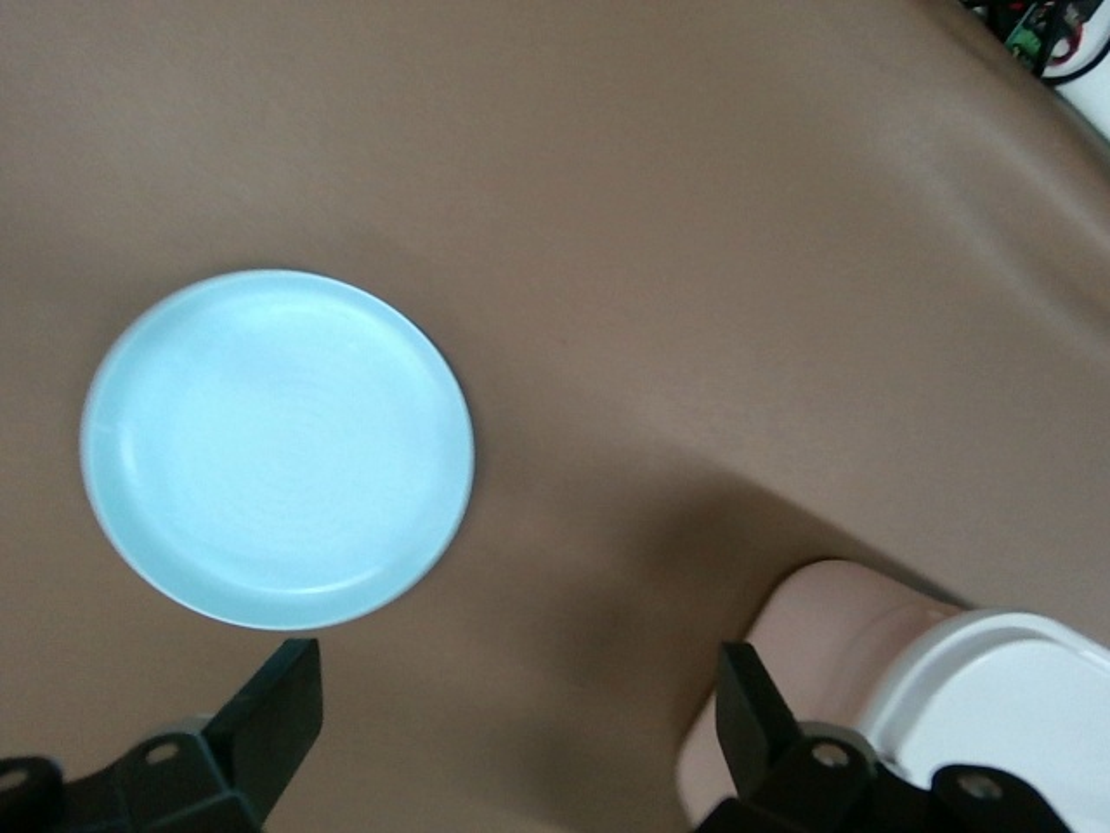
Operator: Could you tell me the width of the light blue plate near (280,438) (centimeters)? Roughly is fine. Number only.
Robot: 19
